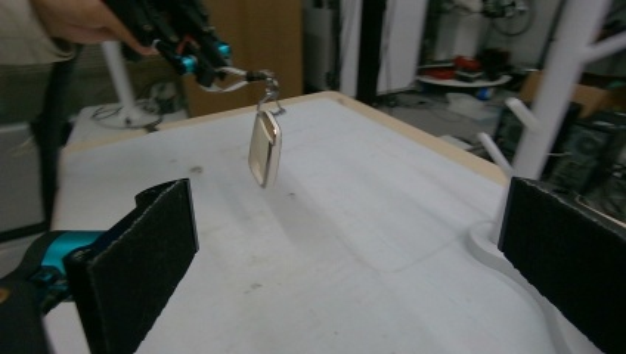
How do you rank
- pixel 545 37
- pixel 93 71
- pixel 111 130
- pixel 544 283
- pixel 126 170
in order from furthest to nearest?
1. pixel 545 37
2. pixel 93 71
3. pixel 111 130
4. pixel 126 170
5. pixel 544 283

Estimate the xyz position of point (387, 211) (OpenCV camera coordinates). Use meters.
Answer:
(0.089, 0.042, 0.380)

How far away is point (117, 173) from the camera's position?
1.512 ft

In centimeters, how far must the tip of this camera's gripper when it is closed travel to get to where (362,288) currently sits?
20.2

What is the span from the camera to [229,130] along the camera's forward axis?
0.584 m

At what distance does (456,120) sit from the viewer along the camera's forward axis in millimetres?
2345

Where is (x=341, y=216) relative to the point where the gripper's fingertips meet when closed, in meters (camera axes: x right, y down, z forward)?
(0.025, 0.039, 0.261)

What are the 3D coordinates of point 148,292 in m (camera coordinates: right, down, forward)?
(-0.033, 0.023, 0.064)

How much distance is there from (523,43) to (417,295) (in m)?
3.479

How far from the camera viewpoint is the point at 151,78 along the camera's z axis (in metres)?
2.143

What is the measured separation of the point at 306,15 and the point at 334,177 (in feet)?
7.423

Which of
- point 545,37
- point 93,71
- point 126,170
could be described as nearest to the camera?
point 126,170

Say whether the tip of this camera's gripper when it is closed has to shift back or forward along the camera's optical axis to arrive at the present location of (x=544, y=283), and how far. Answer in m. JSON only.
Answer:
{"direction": "back", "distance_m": 0.035}

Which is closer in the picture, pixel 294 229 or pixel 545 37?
pixel 294 229

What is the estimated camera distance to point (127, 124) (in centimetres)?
193.3

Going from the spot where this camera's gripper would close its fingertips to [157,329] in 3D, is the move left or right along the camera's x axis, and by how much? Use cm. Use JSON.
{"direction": "left", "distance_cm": 13.3}

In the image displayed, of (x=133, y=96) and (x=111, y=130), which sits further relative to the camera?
(x=133, y=96)

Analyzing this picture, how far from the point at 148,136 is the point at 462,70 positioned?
9.360ft

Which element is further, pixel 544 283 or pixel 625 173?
pixel 625 173

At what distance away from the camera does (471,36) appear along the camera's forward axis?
288.3 cm

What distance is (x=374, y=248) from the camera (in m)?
0.328

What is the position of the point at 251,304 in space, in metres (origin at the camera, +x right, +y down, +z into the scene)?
(-0.052, 0.110, 0.274)

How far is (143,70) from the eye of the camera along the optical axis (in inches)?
82.85

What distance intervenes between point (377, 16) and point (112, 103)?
199.5 centimetres

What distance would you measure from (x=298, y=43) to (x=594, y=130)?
1660 mm

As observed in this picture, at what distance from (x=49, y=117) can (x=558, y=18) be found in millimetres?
3491

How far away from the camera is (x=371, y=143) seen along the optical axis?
536mm
